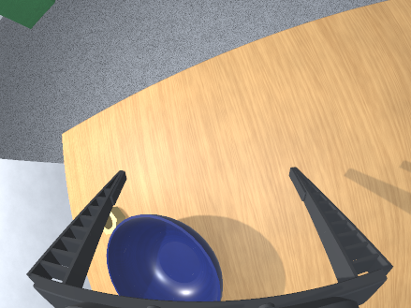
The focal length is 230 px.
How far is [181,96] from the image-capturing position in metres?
0.30

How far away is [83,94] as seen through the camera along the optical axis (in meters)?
1.35

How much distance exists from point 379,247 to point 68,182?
0.50 meters

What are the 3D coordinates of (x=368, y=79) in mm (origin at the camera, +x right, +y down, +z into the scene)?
(188, -81, 209)

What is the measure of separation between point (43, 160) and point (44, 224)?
127.3cm

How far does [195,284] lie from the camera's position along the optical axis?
0.899ft

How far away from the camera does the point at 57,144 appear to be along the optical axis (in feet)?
4.74

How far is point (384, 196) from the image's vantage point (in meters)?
0.20

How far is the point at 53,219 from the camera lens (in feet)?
1.92

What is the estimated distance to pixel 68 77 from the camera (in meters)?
1.45

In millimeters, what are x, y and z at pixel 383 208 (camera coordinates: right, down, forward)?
(196, 65, 198)

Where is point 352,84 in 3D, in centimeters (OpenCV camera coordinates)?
(16.8, -7.6, 21.7)

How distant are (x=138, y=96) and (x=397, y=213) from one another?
380 mm

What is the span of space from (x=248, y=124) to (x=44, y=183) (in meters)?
0.65

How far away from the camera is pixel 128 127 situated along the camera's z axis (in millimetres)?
334

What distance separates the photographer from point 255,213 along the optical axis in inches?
10.08
